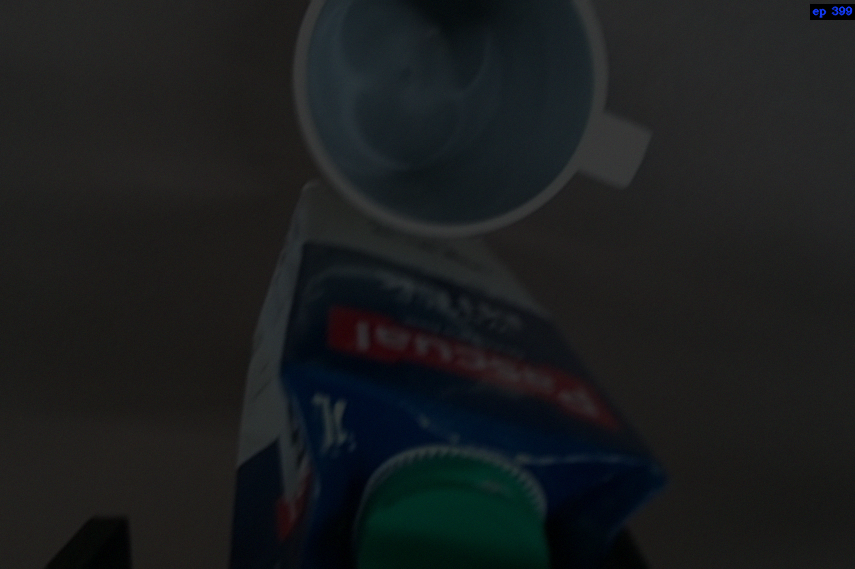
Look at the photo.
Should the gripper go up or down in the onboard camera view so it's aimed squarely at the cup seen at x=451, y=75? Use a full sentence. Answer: In my own camera frame, to point at the cup seen at x=451, y=75 I have to go up.
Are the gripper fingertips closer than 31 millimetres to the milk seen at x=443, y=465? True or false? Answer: False.
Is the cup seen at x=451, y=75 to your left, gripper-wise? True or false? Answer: False.
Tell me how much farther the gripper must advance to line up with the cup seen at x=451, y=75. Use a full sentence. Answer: In the gripper's forward direction, the gap from the tips to the cup seen at x=451, y=75 measures 143 millimetres.
